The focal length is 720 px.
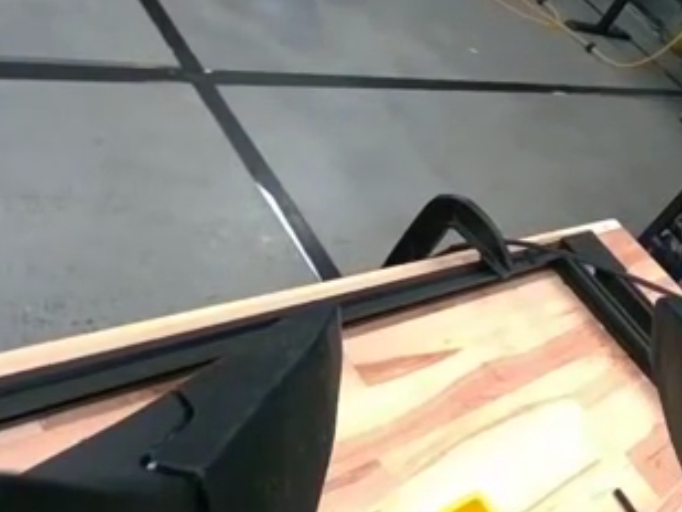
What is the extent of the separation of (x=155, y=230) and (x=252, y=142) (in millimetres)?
518

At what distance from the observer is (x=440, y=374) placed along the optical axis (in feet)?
1.81

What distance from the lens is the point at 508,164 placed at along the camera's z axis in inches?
108.92

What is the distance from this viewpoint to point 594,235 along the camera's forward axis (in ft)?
2.56

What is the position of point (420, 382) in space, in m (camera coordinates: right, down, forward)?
(0.061, 0.094, 0.536)

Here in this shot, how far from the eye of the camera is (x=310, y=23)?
113.32 inches

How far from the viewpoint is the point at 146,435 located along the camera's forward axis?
0.07 metres

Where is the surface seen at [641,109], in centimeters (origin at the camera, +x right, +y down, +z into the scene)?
(175.8, -85.8, 395.0)

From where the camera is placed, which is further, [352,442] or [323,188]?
[323,188]

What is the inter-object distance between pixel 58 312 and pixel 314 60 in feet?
5.02

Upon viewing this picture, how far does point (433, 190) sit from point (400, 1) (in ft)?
4.96

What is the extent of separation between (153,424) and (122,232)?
1708 millimetres

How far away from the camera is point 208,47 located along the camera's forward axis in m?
2.43

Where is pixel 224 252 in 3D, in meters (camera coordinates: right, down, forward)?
(-0.276, -0.011, 1.798)

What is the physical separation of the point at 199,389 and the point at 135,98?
212.2 cm

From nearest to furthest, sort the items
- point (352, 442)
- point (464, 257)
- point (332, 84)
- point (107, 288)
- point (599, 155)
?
point (352, 442) → point (464, 257) → point (107, 288) → point (332, 84) → point (599, 155)

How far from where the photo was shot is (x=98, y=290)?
1567mm

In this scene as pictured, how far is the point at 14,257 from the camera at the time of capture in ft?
5.06

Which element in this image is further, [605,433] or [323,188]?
[323,188]

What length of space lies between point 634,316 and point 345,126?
6.045ft

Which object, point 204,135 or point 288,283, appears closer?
point 288,283

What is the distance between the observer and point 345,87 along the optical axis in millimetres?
2636

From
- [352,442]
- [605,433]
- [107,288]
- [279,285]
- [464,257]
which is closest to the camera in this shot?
[352,442]
